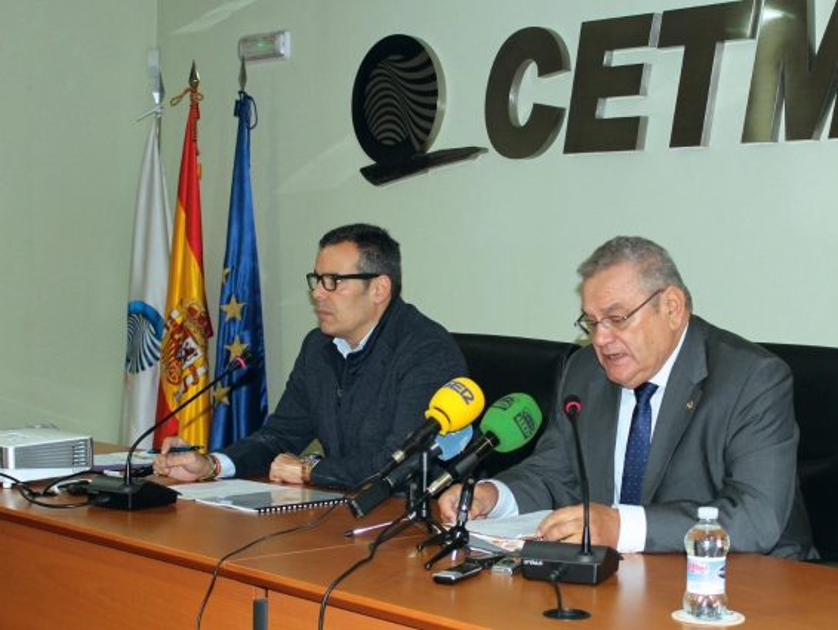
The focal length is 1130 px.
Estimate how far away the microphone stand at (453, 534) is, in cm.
200.4
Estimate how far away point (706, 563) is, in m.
1.624
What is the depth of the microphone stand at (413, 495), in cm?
207.4
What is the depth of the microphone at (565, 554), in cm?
181.5
